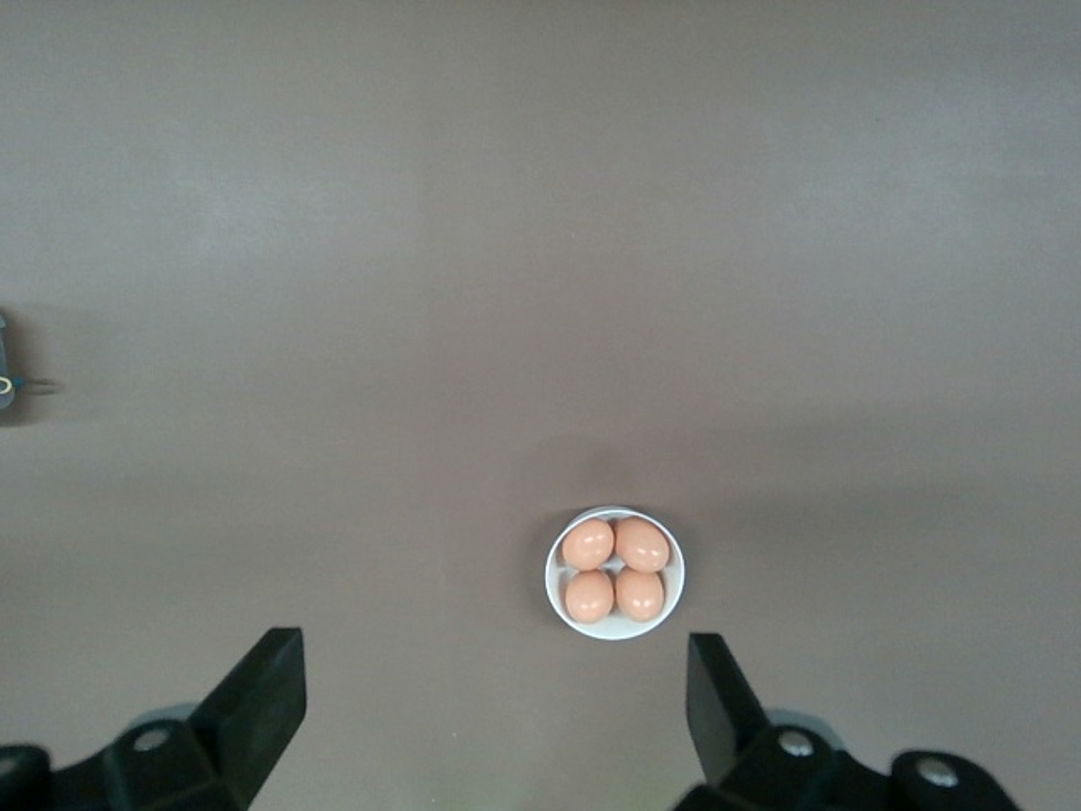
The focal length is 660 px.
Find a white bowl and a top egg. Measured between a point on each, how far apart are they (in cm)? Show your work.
White bowl: pixel (617, 625), depth ≈ 56.3 cm
Top egg: pixel (586, 544), depth ≈ 54.7 cm
Difference in the image plane ≈ 7.8 cm
Depth difference = 56.3 - 54.7 = 1.6 cm
Straight-line distance = sqrt(difference in the image plane^2 + depth difference^2) = sqrt(7.8^2 + 1.6^2) = 8.0 cm
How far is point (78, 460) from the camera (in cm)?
57.6
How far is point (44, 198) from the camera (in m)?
0.536
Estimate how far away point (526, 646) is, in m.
0.614
